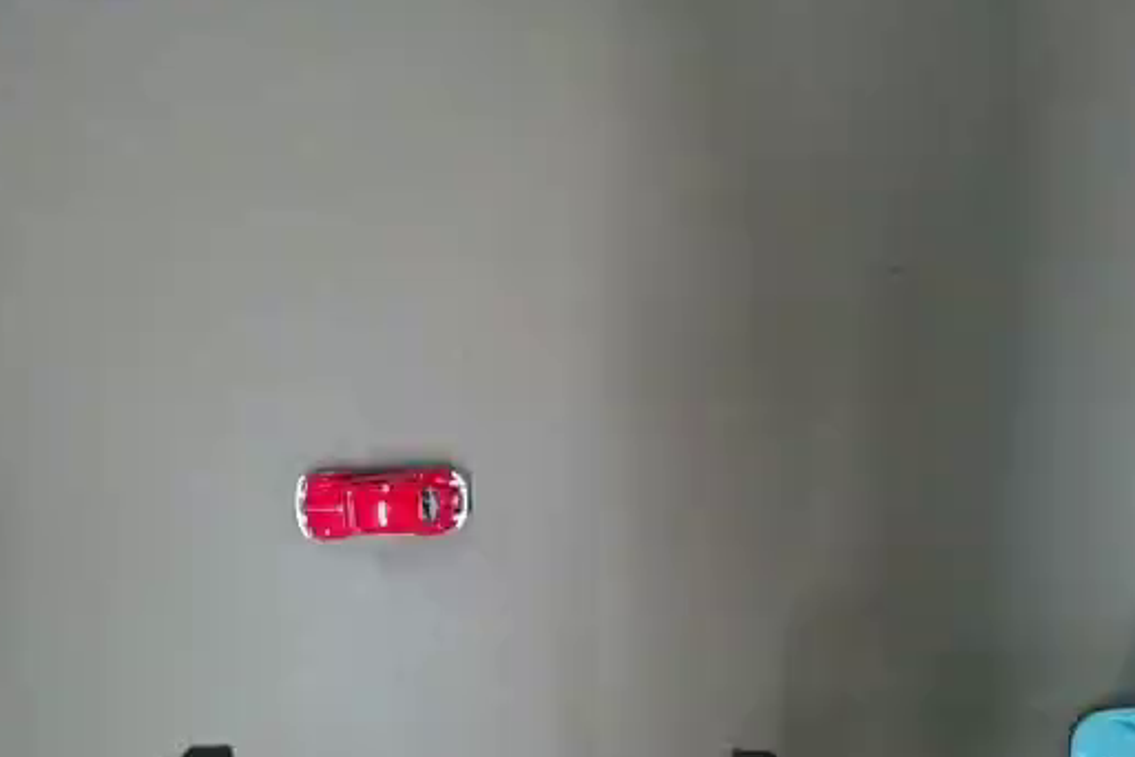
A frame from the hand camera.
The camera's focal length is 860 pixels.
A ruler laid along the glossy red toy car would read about 116 millimetres.
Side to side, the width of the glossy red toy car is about 43 millimetres.
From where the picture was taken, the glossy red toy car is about 578 millimetres away.
